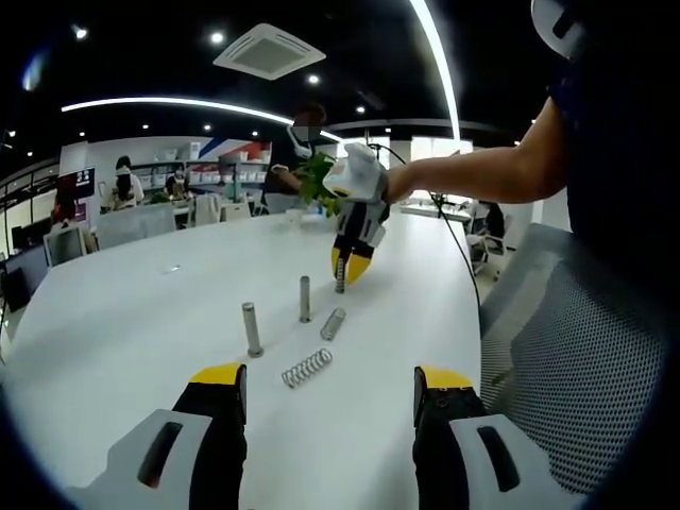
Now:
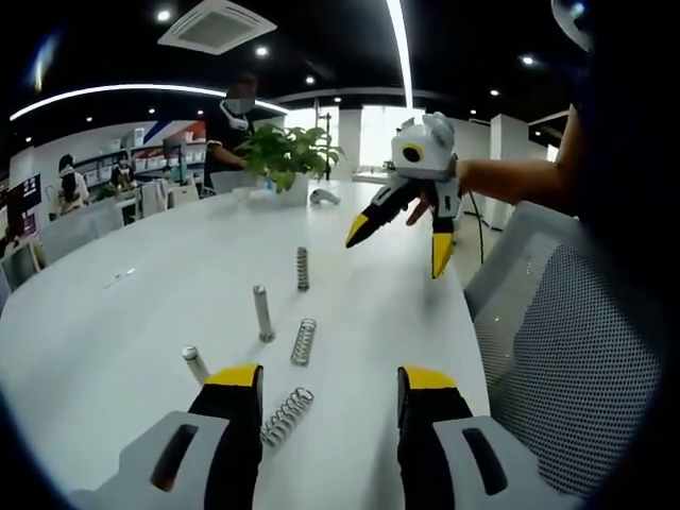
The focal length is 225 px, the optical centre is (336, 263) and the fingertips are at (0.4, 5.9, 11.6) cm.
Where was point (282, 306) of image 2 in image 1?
[319, 300]
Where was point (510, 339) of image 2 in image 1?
[512, 348]
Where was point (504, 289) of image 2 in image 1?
[514, 305]
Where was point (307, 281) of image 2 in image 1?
[343, 286]
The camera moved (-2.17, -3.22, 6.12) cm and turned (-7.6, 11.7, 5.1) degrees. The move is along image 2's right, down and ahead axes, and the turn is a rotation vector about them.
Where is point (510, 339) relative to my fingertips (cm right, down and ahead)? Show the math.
In image 1: (512, 348)
Lens distortion: significant, but it mostly cancels in the depth
Without the rotation = (512, 348) rotated by (7.6, -11.7, -5.1) degrees = (448, 296)
Disparity in x = 448 - 510 = -62 px
Pixels from centre = 448 - 336 = 112 px
Depth = (focal length · move right - pixels from centre · move ahead) / disparity = (225 · (-2.17) - 112 · 6.12) / (-62) = (-488.25 - 685.44) / (-62) = -1173.69 / (-62) = 18.9 cm
Right of the camera ≈ 20.0 cm
Down from the camera ≈ 8.7 cm
Offset = (right, down, depth) - fingertips = (20.0, 8.7, 18.9) - (0.4, 5.9, 11.6) = (19.6, 2.8, 7.3) cm
Would closing now pinch that exact spot? no
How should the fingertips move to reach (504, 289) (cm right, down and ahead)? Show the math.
In image 1: (514, 305)
Lens distortion: too large to triangulate
Depth by eye ≈ 23.8 cm
Right of the camera ≈ 22.5 cm
Down from the camera ≈ 3.5 cm
Offset = (right, down, depth) - fingertips = (22.5, 3.5, 23.8) - (0.4, 5.9, 11.6) = (22.1, -2.4, 12.2) cm
Would closing now pinch that exact spot? no
